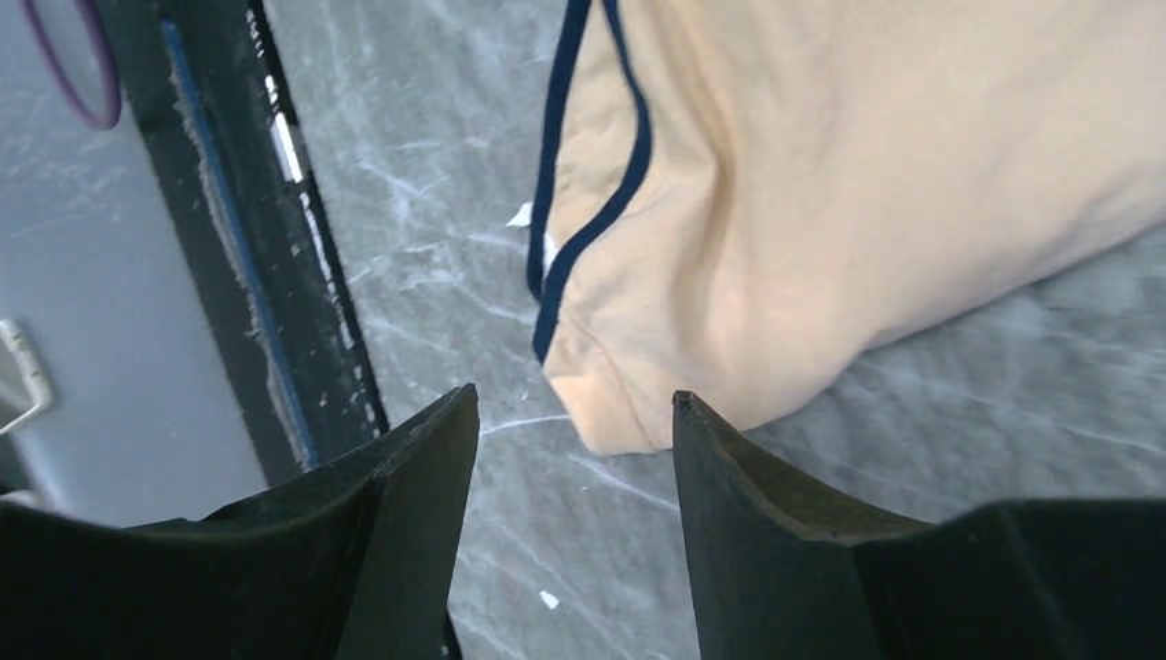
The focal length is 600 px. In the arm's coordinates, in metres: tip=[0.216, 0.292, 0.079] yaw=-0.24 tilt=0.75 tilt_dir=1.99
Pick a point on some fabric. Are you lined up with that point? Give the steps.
Fabric: at (836, 164)
Spot straight below the gripper: (652, 346)
Gap right in the picture: about 0.048 m
Gap up in the picture: about 0.056 m
Picture right, in the arm's axes = (cos(yaw), sin(yaw)) = (cos(-0.24), sin(-0.24)) = (0.971, -0.238)
Picture up, in the arm's axes = (-sin(yaw), cos(yaw)) = (0.238, 0.971)
Move = gap right * picture right + gap up * picture up = 0.048 * (0.971, -0.238) + 0.056 * (0.238, 0.971) = (0.060, 0.043) m
Target = tip + move = (0.216, 0.292) + (0.060, 0.043) = (0.276, 0.335) m
Length of the move = sqrt(0.060^2 + 0.043^2) = 0.074 m
Lined up (within 0.02 m)? 0.074 >= 0.02, so no
